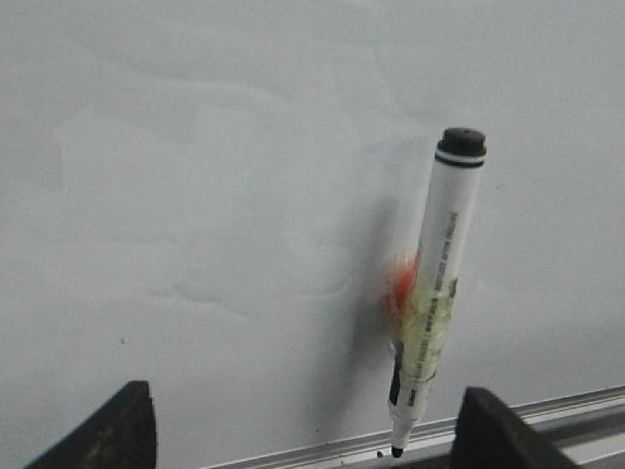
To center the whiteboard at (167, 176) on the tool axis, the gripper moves 3.6 centimetres to the left and 3.3 centimetres up.
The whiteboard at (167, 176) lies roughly 8.0 centimetres from the fingertips.
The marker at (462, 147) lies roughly 10.4 centimetres from the fingertips.
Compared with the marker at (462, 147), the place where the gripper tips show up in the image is lower.
